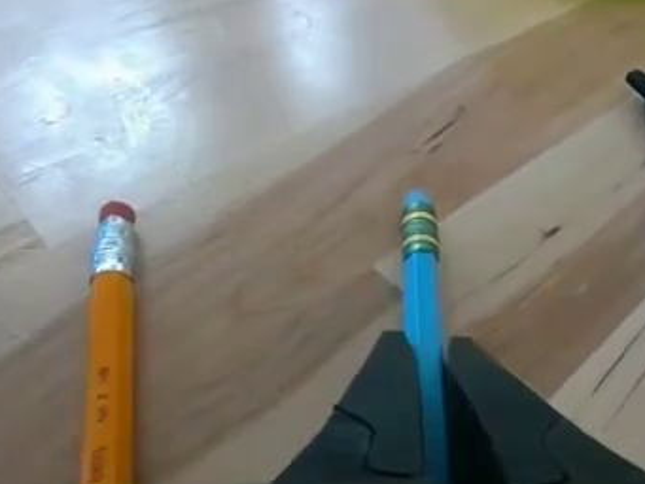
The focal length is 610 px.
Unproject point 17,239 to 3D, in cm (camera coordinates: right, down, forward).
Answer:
(-5.7, 0.0, 12.2)

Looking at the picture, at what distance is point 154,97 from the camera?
15.3 centimetres

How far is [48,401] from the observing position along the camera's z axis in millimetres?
100

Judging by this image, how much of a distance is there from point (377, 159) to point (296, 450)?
0.071 metres

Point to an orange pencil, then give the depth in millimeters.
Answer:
[110,365], 101 millimeters

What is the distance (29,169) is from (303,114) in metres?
0.061

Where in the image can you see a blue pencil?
(420, 280)

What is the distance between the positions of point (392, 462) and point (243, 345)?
0.050 m

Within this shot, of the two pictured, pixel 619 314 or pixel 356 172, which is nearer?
pixel 619 314

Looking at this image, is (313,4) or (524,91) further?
(313,4)

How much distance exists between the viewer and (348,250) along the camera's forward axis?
12.2 centimetres

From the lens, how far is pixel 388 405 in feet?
0.251

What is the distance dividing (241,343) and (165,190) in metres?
0.042

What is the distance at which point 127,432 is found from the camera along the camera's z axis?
0.312 ft

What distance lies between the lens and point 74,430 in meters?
0.097

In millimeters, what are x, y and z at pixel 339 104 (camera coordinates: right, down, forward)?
(5, -34, 153)

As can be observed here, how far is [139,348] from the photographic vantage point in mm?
107

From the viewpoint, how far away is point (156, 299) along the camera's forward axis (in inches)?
4.46

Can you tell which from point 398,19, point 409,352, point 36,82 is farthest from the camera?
point 398,19
